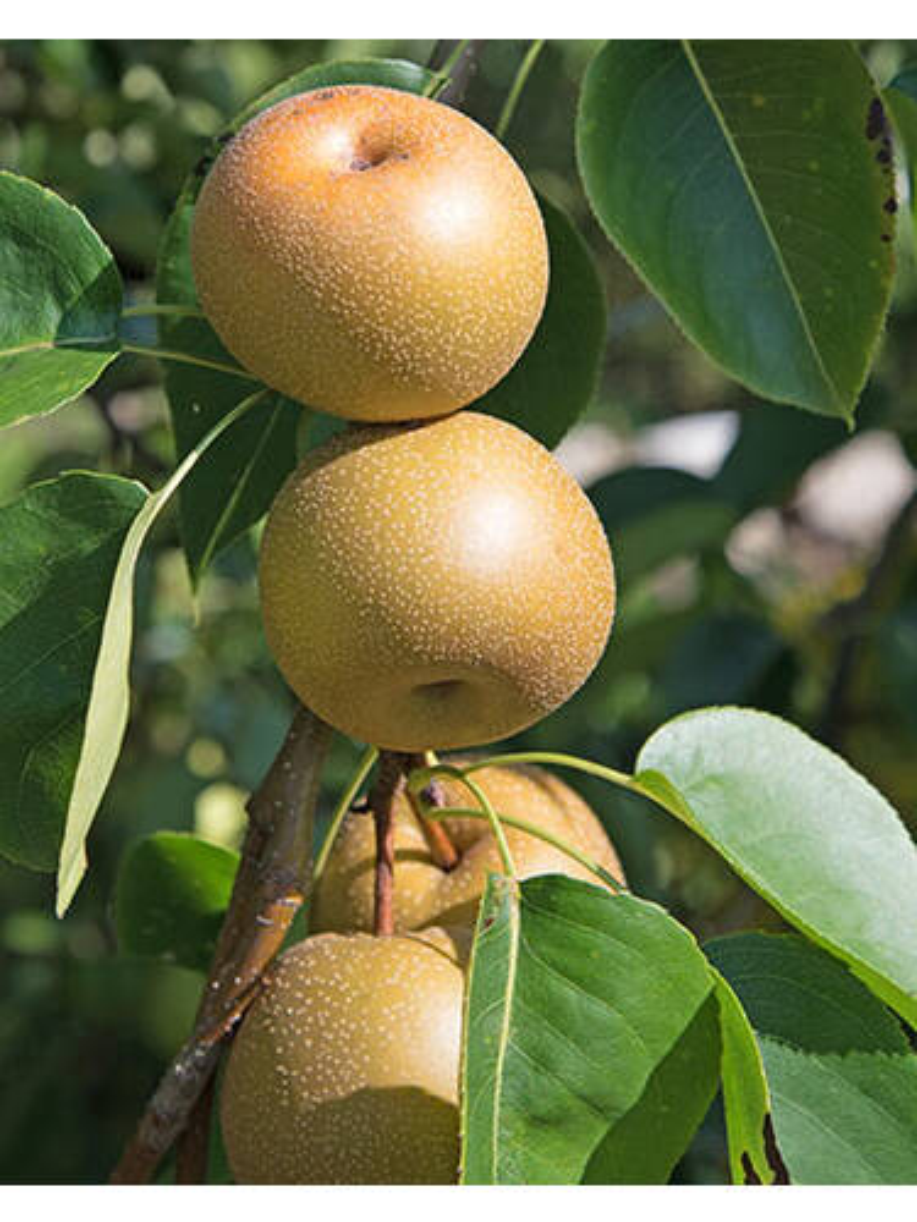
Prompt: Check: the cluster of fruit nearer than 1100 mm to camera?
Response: yes

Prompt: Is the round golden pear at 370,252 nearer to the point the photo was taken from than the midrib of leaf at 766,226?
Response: yes

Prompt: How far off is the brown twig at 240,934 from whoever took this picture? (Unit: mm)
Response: 582

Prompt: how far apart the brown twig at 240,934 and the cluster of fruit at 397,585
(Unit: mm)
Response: 100

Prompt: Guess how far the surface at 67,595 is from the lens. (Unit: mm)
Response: 560

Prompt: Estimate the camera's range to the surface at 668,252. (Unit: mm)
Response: 610

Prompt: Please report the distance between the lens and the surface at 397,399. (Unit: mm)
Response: 541

